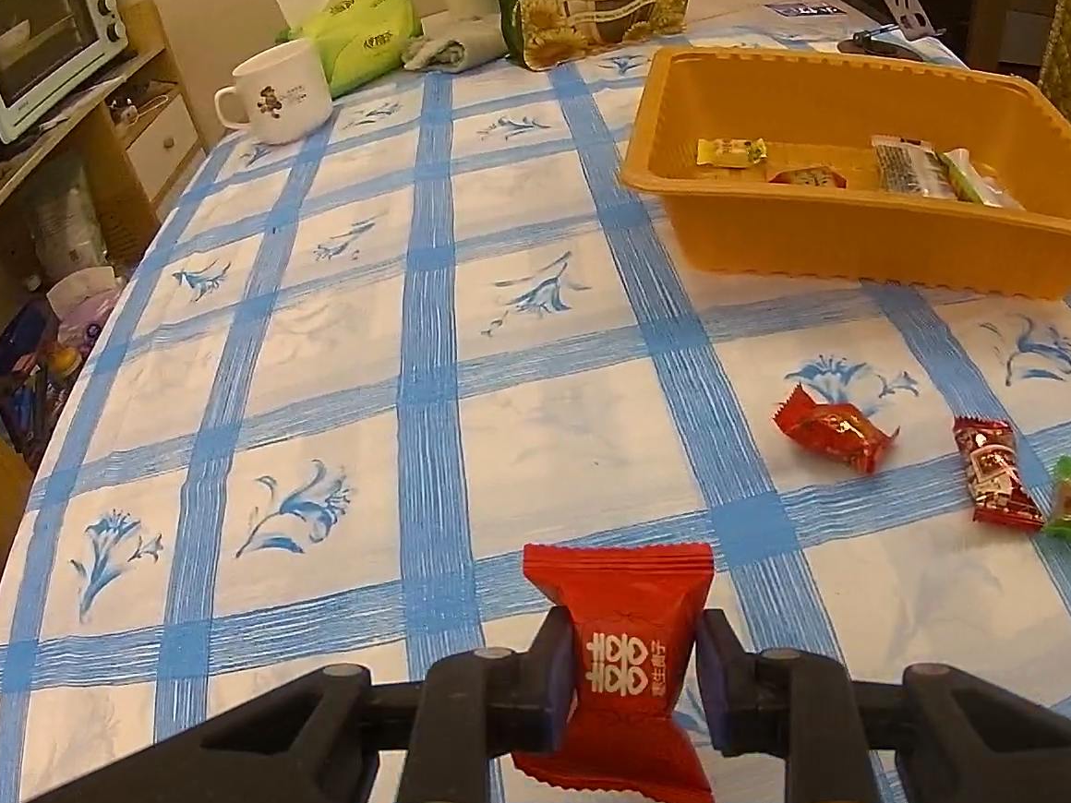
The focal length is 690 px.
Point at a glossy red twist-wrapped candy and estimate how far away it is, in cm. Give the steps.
Position in the image: (824, 427)
Opposite edges: (781, 406), (885, 450)
Span in the image = sqrt((885 - 781)^2 + (450 - 406)^2) = 113 px
Real span: about 4.5 cm
Distance = focal length * real span / span in the image = 690 * 4.5 / 113 = 27.5 cm
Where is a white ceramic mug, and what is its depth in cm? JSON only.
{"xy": [280, 86], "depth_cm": 48.7}
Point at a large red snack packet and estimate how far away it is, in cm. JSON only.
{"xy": [634, 603], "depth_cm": 14.8}
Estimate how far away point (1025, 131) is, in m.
0.38
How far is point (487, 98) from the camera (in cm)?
53.8
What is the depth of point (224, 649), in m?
0.23
